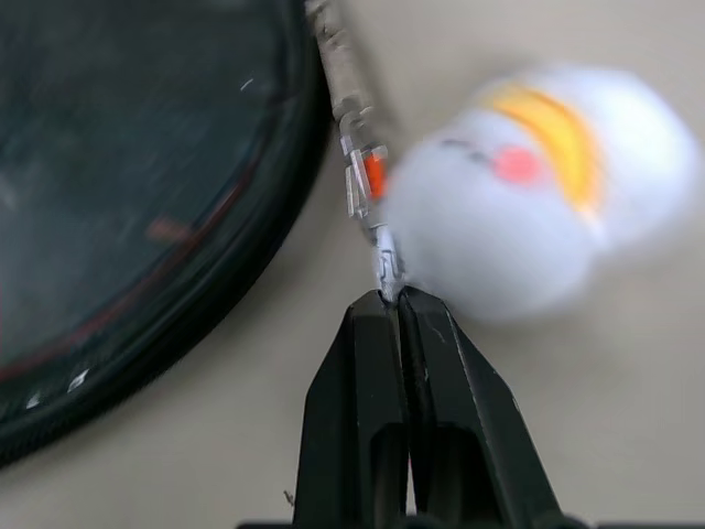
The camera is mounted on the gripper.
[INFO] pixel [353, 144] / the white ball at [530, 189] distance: 4.3 centimetres
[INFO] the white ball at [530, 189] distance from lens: 8.5 centimetres
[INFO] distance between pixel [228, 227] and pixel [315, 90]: 4.6 centimetres
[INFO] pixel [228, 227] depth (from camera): 11.4 centimetres
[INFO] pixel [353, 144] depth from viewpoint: 10.6 centimetres
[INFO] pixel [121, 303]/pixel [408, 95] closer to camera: pixel [121, 303]
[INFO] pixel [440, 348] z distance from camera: 7.2 centimetres
